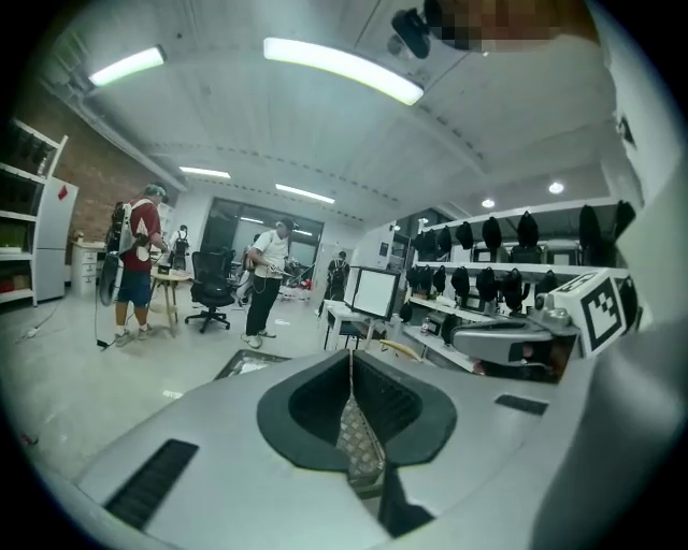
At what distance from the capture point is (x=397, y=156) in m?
1.926

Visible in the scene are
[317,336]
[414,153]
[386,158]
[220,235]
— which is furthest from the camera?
[220,235]

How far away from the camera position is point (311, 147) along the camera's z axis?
2087 mm

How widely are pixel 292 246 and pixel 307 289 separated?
138.4cm

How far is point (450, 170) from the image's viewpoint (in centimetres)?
182.2

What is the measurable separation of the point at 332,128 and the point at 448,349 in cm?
280.3

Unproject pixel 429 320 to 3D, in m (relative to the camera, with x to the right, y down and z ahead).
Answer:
(0.909, 0.538, 1.678)

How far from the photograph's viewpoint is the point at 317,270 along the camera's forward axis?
172.60 inches

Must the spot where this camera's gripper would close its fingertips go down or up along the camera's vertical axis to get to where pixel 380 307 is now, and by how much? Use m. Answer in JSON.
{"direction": "down", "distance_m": 0.266}

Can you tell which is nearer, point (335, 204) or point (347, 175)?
point (347, 175)

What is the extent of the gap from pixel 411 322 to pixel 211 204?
5.777 m

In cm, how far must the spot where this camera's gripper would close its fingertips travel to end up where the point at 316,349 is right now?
230.1

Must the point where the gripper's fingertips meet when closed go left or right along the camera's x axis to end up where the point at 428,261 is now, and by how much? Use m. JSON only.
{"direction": "right", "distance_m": 0.908}

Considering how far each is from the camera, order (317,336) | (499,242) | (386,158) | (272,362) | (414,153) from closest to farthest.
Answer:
1. (272,362)
2. (499,242)
3. (414,153)
4. (386,158)
5. (317,336)

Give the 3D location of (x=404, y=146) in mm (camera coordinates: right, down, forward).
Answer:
(719, -1621, 1711)

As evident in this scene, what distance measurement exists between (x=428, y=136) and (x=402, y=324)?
2.260 metres

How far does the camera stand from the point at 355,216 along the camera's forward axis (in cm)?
467.8

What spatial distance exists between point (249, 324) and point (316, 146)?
2.711m

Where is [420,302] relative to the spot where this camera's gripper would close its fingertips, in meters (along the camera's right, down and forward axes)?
(0.780, 0.269, 1.560)

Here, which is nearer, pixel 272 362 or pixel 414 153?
pixel 272 362

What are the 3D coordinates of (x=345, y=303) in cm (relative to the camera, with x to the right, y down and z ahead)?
(-3.4, 36.9, 193.2)

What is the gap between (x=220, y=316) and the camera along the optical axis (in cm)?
215.1

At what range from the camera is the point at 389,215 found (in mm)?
3957

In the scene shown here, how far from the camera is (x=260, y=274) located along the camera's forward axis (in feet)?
5.997

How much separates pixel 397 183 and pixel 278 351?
318.7 centimetres

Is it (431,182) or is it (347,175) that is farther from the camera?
(347,175)

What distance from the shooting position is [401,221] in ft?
19.427
